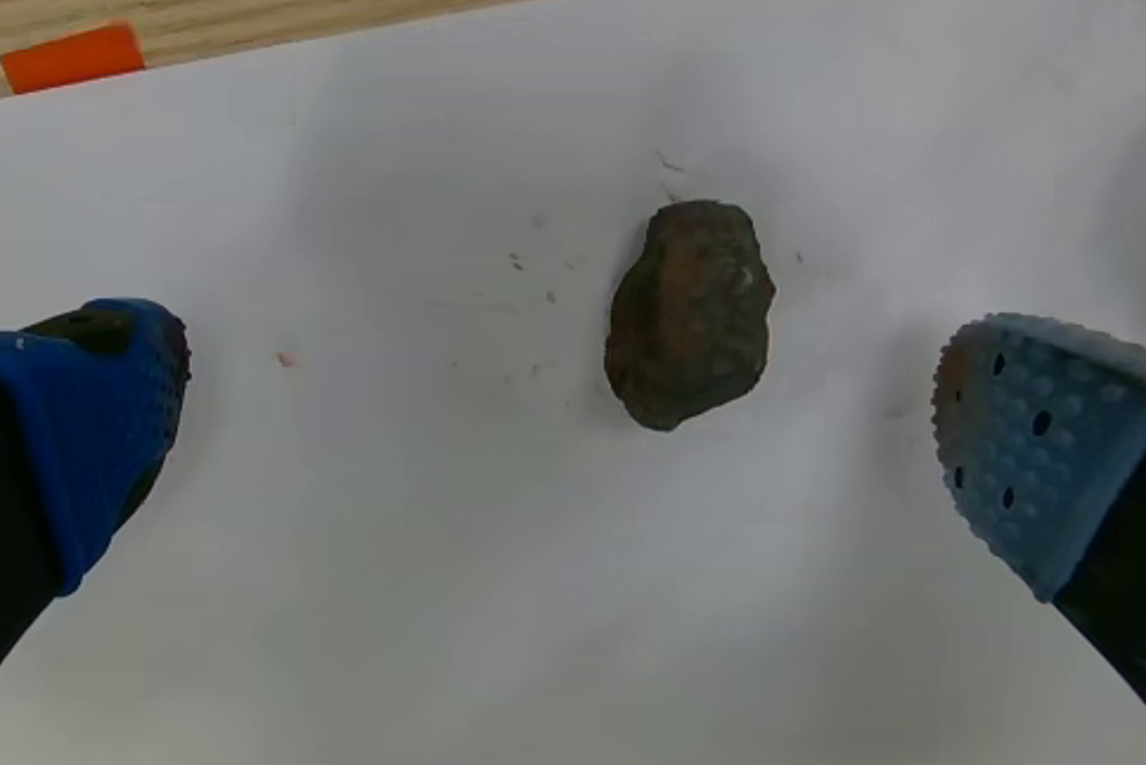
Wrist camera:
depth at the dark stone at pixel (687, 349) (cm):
11.4
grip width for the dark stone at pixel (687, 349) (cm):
2.0
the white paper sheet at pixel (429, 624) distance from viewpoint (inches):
6.4
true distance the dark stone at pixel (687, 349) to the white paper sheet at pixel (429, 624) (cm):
7.5
